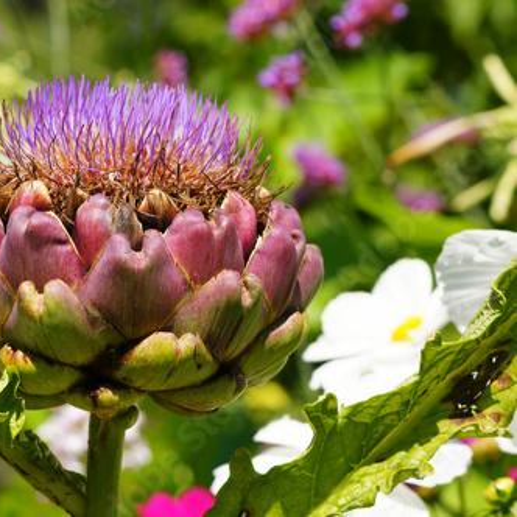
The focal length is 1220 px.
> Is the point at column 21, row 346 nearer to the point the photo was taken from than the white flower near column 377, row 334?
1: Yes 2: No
1
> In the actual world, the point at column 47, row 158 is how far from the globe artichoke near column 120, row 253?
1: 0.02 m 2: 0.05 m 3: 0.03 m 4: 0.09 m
2
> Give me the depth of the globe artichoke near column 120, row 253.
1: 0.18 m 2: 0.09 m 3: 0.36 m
3
